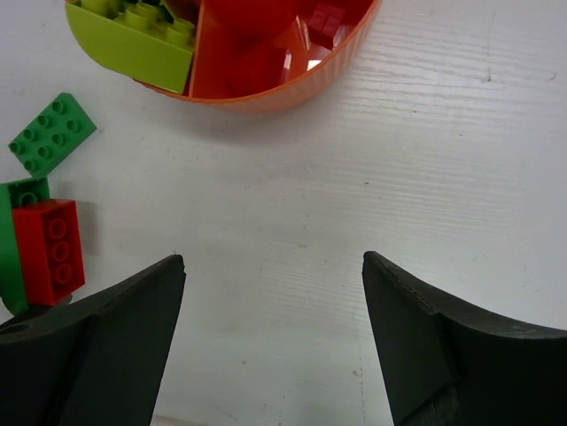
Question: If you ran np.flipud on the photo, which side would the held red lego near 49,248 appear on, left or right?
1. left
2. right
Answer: 1

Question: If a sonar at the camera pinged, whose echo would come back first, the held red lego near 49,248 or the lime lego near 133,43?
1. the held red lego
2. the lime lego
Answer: 2

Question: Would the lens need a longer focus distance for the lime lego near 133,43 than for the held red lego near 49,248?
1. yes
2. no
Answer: 2

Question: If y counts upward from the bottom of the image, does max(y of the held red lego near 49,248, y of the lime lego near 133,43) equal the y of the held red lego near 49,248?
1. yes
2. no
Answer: 2

